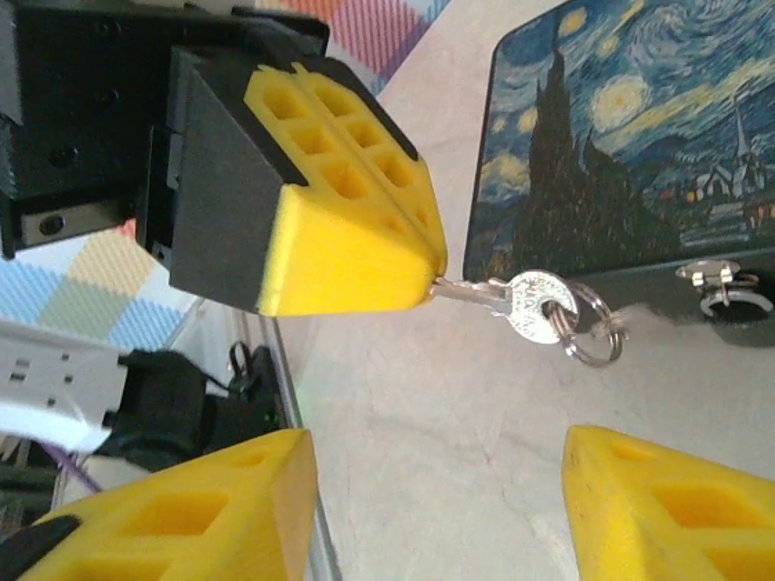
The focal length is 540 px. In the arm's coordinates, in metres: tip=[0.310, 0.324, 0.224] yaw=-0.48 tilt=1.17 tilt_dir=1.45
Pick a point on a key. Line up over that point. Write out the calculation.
Key: at (535, 302)
Going straight down, the gripper lands at: (694, 523)
Offset right in the image ≈ 0.010 m (measured in the arm's xy plane; from this camera angle, the point appears left of the landing spot)
Offset up in the image ≈ 0.035 m
Image right, in the arm's axes = (cos(yaw), sin(yaw)) = (cos(-0.48), sin(-0.48)) = (0.887, -0.462)
Image up, in the arm's axes = (-sin(yaw), cos(yaw)) = (0.462, 0.887)
Move = offset right × image right + offset up × image up = 0.010 × (0.887, -0.462) + 0.035 × (0.462, 0.887) = (0.025, 0.026) m
New position = tip + move = (0.310, 0.324) + (0.025, 0.026) = (0.335, 0.350) m
Distance to move = √(0.025² + 0.026²) = 0.036 m
Lined up already (within 0.02 m)? 0.036 ≥ 0.02, so no
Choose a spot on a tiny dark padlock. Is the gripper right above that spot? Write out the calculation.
Tiny dark padlock: at (739, 312)
Going straight down, the gripper lands at: (694, 523)
Offset right in the image ≈ 0.027 m
Offset up in the image ≈ 0.082 m
Image right, in the arm's axes = (cos(yaw), sin(yaw)) = (cos(-0.48), sin(-0.48)) = (0.887, -0.462)
Image up, in the arm's axes = (-sin(yaw), cos(yaw)) = (0.462, 0.887)
Move = offset right × image right + offset up × image up = 0.027 × (0.887, -0.462) + 0.082 × (0.462, 0.887) = (0.062, 0.060) m
New position = tip + move = (0.310, 0.324) + (0.062, 0.060) = (0.372, 0.384) m
Distance to move = √(0.062² + 0.060²) = 0.086 m
Lined up (within 0.02 m)? 0.086 ≥ 0.02, so no
